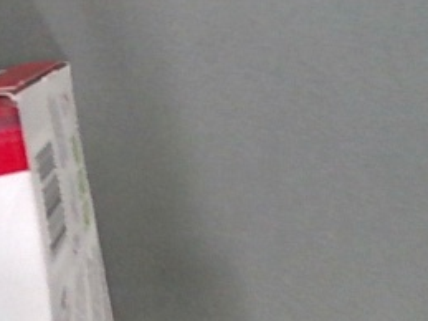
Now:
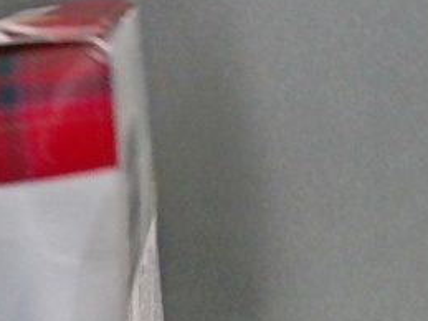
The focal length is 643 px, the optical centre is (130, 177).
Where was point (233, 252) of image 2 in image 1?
[168, 252]
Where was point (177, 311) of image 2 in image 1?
[126, 302]
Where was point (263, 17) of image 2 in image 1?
[182, 68]
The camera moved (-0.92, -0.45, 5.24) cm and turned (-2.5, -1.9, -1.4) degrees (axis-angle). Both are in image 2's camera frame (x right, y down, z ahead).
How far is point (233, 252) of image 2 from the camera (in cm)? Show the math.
Match in image 1: (168, 252)
Lens distortion: small
Without the rotation = (168, 252) rotated by (2.5, 1.9, 1.4) degrees = (188, 225)
Disparity in x = 188 − 233 = -45 px
Pixels from centre = 188 − 130 = 58 px
Depth = (focal length × move right − pixels from centre × move ahead) ÷ disparity = (643 × (-0.92) − 58 × 5.24) ÷ (-45) = (-591.56 − 303.92) ÷ (-45) = -895.48 ÷ (-45) = 19.9 cm
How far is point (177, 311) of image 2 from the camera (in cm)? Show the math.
Match in image 1: (126, 302)
Lens distortion: small
Without the rotation = (126, 302) rotated by (2.5, 1.9, 1.4) degrees = (145, 273)
Disparity in y = 273 − 311 = -38 px
Pixels from centre = 273 − 177 = 96 px
Depth = (focal length × move down − pixels from centre × move ahead) ÷ disparity = (643 × (-0.45) − 96 × 5.24) ÷ (-38) = (-289.35 − 503.04) ÷ (-38) = -792.39 ÷ (-38) = 20.9 cm
